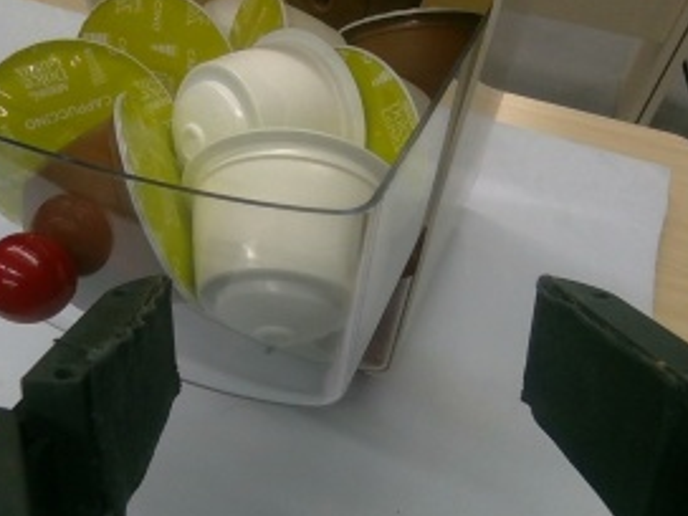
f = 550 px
**What distance is pixel (352, 497) from the camera at? [mm] A rough figure will do. Don't use digits.**
two hundred fourteen millimetres

**Tell me how far into the scene pixel (686, 446) sits, measured from the camera. [mm] A rough figure will do. Don't use digits.**
sixty-nine millimetres

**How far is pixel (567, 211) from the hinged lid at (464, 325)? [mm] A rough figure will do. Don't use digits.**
not in view

**Where in the image can you see any green-lidded capsules?**
(36, 107)

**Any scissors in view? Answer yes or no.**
no

